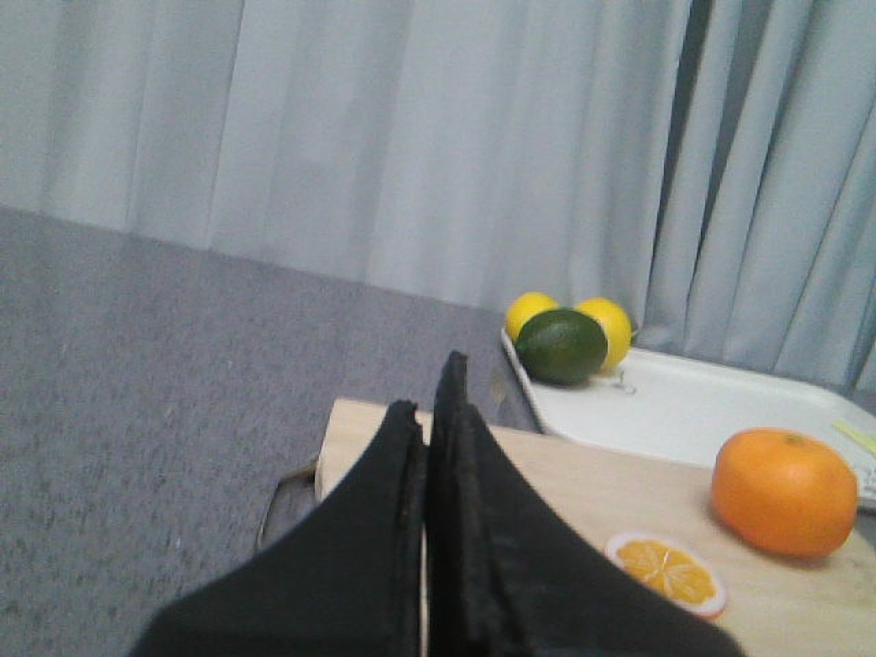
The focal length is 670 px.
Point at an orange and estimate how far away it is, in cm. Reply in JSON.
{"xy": [783, 489], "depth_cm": 34.5}
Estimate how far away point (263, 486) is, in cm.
34.0
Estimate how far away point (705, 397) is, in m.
0.649
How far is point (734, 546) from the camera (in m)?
0.359
